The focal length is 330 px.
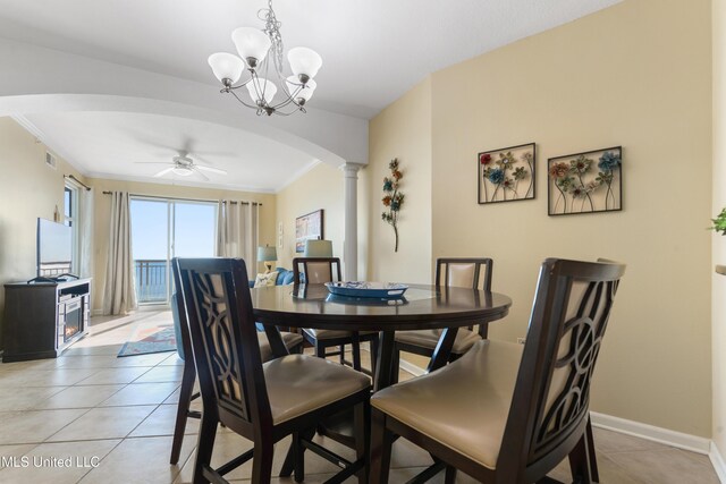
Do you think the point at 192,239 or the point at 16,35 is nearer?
the point at 16,35

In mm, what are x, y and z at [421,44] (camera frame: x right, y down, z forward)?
(414, -1398, 2320)

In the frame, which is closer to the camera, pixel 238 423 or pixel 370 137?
pixel 238 423

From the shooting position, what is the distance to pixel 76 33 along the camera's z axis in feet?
6.98

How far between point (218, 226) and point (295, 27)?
5098 millimetres

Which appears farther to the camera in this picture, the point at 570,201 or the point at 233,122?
the point at 233,122

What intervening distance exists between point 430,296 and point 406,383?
48 cm

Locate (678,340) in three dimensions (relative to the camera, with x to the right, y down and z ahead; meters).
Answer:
(1.68, 0.53, 1.75)

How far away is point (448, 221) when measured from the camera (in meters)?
2.58

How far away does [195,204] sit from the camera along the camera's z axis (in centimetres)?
648

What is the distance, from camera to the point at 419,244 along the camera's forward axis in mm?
2797

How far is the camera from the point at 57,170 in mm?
4434

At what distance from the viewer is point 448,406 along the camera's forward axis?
97 cm

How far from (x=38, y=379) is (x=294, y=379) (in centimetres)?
285

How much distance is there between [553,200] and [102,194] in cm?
679

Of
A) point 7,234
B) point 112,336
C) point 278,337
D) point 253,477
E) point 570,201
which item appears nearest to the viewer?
point 253,477

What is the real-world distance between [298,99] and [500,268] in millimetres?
1766

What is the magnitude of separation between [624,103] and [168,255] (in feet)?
22.6

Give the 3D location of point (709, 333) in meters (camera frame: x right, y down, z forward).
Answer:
(1.77, 0.47, 1.67)

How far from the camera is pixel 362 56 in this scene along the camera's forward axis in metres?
2.44

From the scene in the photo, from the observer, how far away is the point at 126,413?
209 centimetres

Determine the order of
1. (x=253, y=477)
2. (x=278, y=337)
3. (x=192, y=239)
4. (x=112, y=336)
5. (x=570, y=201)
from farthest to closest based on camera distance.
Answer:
1. (x=192, y=239)
2. (x=112, y=336)
3. (x=570, y=201)
4. (x=278, y=337)
5. (x=253, y=477)

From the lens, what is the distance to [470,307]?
1187 mm
